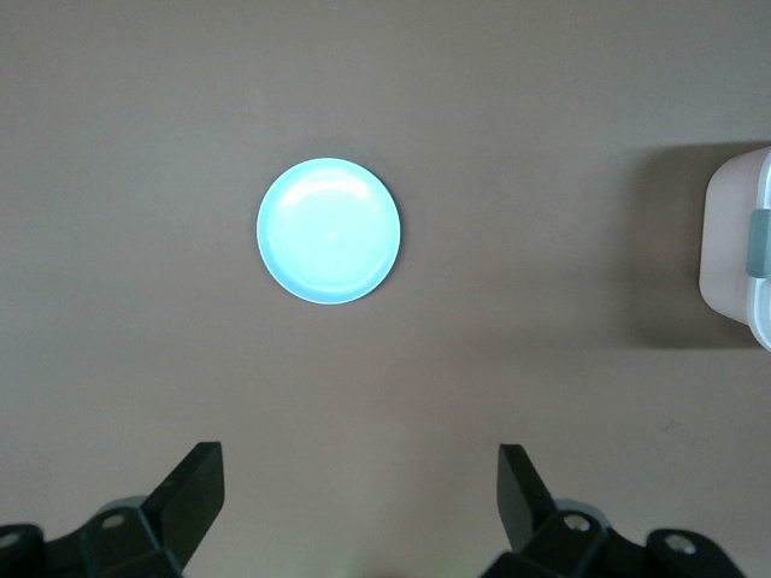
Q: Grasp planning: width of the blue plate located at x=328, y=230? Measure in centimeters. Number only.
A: 18.7
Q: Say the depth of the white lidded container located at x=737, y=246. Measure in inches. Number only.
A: 19.3
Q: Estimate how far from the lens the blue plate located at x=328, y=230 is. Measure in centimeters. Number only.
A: 60.7
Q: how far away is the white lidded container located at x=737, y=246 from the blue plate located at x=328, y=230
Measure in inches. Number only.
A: 18.3
